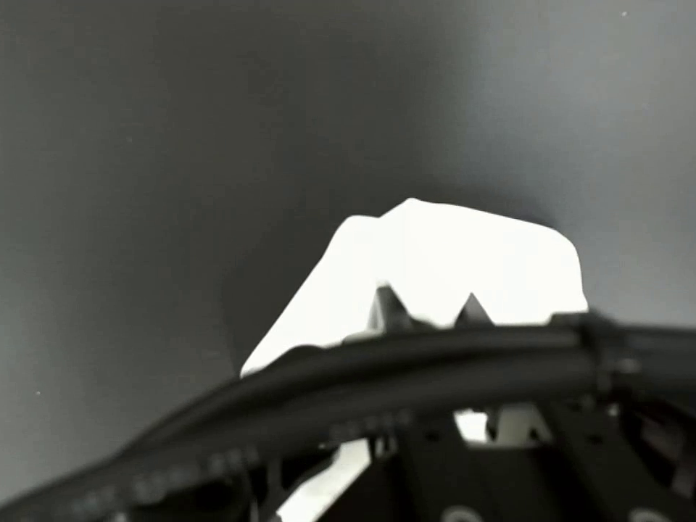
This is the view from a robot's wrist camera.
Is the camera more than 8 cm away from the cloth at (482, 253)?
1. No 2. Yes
2.
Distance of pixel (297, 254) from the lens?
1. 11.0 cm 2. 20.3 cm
2.
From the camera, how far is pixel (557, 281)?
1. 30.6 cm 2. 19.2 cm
2.
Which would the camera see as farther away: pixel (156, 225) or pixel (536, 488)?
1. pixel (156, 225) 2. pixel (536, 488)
1.
